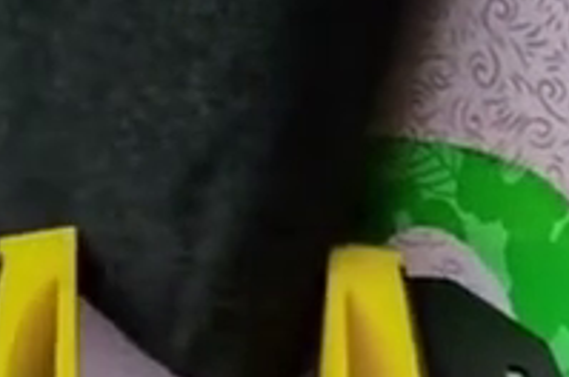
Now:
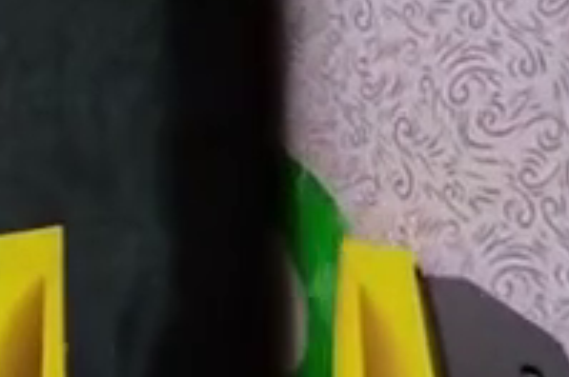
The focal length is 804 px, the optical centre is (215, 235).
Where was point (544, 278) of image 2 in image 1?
out of view
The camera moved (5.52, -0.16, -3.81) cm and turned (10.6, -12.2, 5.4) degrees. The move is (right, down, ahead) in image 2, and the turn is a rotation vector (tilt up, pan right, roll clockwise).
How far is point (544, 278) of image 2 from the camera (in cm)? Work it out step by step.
Same point in image 1: out of view, so can't triangulate
Depth ~ 18.4 cm
